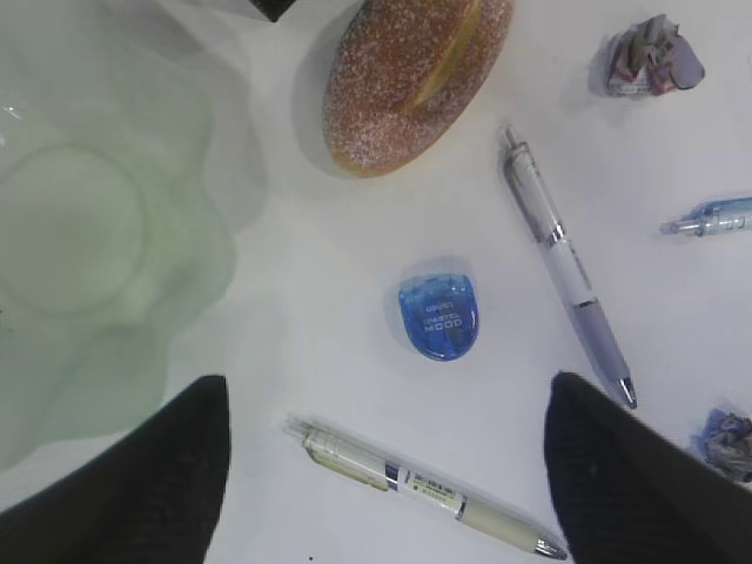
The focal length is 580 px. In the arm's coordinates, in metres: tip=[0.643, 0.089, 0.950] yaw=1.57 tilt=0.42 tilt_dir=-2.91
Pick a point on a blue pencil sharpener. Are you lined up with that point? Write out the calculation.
Blue pencil sharpener: at (438, 316)
Going straight down, the gripper lands at: (416, 343)
Error right in the picture ≈ 0.010 m
Error up in the picture ≈ 0.013 m
Picture right, in the arm's axes = (cos(yaw), sin(yaw)) = (cos(1.57), sin(1.57)) = (0.001, 1.000)
Picture up, in the arm's axes = (-sin(yaw), cos(yaw)) = (-1.000, 0.001)
Move = error right * picture right + error up * picture up = 0.010 * (0.001, 1.000) + 0.013 * (-1.000, 0.001) = (-0.013, 0.010) m
Target = tip + move = (0.643, 0.089) + (-0.013, 0.010) = (0.630, 0.099) m
Length of the move = sqrt((-0.013)^2 + 0.010^2) = 0.016 m
Lined up (within 0.02 m)? 0.016 < 0.02, so yes
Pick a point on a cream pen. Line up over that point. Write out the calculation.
Cream pen: at (424, 487)
Going straight down, the gripper lands at: (416, 343)
Error right in the picture ≈ 0.003 m
Error up in the picture ≈ -0.070 m
Picture right, in the arm's axes = (cos(yaw), sin(yaw)) = (cos(1.57), sin(1.57)) = (0.001, 1.000)
Picture up, in the arm's axes = (-sin(yaw), cos(yaw)) = (-1.000, 0.001)
Move = error right * picture right + error up * picture up = 0.003 * (0.001, 1.000) + (-0.070) * (-1.000, 0.001) = (0.070, 0.003) m
Target = tip + move = (0.643, 0.089) + (0.070, 0.003) = (0.713, 0.092) m
Length of the move = sqrt(0.070^2 + 0.003^2) = 0.070 m
Lined up already (within 0.02 m)? 0.070 >= 0.02, so no
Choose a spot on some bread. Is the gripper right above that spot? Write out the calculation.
Bread: at (415, 82)
Going straight down, the gripper lands at: (416, 343)
Error right in the picture ≈ 0.000 m
Error up in the picture ≈ 0.111 m
Picture right, in the arm's axes = (cos(yaw), sin(yaw)) = (cos(1.57), sin(1.57)) = (0.001, 1.000)
Picture up, in the arm's axes = (-sin(yaw), cos(yaw)) = (-1.000, 0.001)
Move = error right * picture right + error up * picture up = 0.000 * (0.001, 1.000) + 0.111 * (-1.000, 0.001) = (-0.111, 0.000) m
Target = tip + move = (0.643, 0.089) + (-0.111, 0.000) = (0.532, 0.089) m
Length of the move = sqrt((-0.111)^2 + 0.000^2) = 0.111 m
Lined up (within 0.02 m)? 0.111 >= 0.02, so no
